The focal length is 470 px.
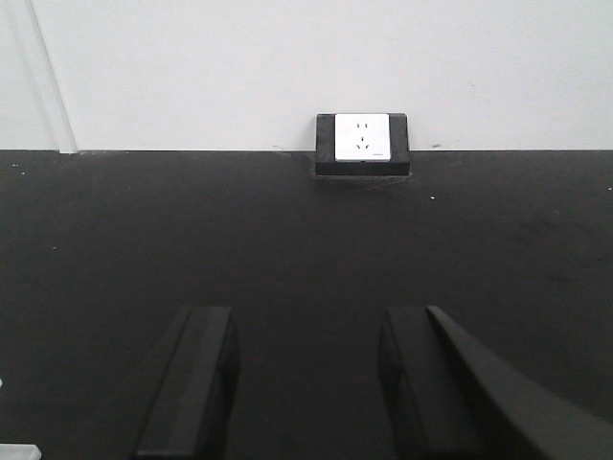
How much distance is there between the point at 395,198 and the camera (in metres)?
0.684

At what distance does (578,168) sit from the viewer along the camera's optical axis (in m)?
0.742

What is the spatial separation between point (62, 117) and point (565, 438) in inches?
34.63

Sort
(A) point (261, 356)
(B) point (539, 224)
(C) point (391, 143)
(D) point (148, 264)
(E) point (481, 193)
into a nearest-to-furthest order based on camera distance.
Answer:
(A) point (261, 356)
(D) point (148, 264)
(B) point (539, 224)
(E) point (481, 193)
(C) point (391, 143)

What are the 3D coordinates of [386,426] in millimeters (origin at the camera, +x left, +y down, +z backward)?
(-65, 175, -391)

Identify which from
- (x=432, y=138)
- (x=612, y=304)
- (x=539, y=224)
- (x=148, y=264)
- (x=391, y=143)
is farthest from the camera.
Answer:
(x=432, y=138)

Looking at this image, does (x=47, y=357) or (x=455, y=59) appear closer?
(x=47, y=357)

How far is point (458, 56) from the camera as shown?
2.363 feet

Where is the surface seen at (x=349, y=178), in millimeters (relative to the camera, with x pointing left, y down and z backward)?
(-66, -56, -736)

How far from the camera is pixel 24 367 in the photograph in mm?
449

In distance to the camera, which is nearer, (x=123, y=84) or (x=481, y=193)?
(x=481, y=193)

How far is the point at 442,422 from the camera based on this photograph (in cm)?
7.9

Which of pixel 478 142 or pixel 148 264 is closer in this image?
pixel 148 264

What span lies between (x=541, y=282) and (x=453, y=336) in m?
0.494

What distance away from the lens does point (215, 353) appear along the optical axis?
0.314 feet

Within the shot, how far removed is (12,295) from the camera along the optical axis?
53.1 centimetres

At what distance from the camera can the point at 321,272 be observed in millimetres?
554

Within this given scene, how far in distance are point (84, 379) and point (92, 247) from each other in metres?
0.211

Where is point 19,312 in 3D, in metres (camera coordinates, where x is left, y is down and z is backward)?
(0.307, 0.105, -0.509)

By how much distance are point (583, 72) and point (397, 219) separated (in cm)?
38.2

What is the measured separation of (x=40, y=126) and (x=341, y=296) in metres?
0.623

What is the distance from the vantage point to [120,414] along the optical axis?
78mm
